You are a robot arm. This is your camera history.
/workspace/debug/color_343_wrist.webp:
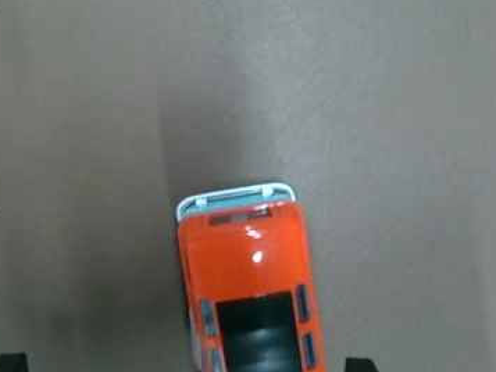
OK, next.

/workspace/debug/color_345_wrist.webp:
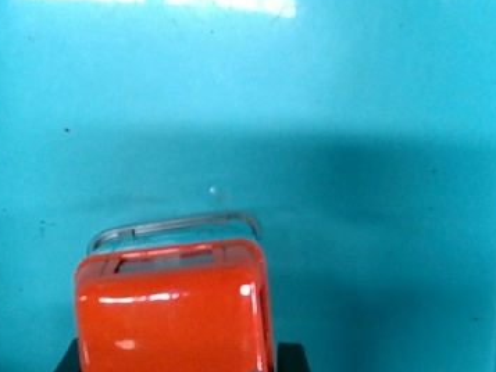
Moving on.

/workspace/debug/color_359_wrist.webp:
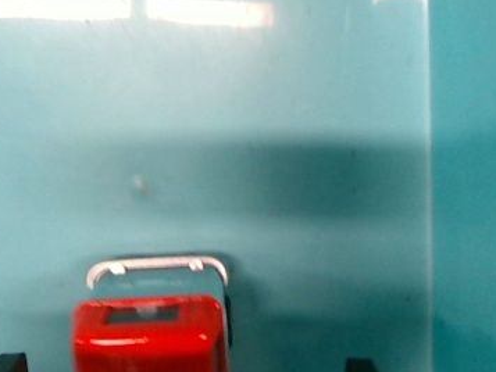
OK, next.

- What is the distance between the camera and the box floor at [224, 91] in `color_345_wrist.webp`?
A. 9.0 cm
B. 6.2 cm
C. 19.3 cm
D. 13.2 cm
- C
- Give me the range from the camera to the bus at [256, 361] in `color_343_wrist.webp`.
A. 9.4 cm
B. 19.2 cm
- B
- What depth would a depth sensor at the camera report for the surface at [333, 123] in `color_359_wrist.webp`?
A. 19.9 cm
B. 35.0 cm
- A
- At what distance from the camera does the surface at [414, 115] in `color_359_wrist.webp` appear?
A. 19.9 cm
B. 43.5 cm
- A
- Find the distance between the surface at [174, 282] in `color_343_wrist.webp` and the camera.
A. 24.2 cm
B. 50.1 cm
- A
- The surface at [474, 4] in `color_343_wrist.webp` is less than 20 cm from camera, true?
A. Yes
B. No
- B
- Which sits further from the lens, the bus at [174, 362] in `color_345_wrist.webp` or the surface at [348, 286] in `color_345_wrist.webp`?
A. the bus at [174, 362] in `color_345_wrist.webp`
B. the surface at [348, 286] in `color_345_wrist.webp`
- B
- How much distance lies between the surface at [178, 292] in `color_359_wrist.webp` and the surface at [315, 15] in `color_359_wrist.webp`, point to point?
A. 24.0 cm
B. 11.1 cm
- B
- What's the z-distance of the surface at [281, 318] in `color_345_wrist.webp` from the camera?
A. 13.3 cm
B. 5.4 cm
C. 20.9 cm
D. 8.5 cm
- C
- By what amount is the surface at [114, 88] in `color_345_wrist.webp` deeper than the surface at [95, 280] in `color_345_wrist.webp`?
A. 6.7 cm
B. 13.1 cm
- A
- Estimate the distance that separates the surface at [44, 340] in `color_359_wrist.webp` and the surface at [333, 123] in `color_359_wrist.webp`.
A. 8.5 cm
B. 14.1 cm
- B
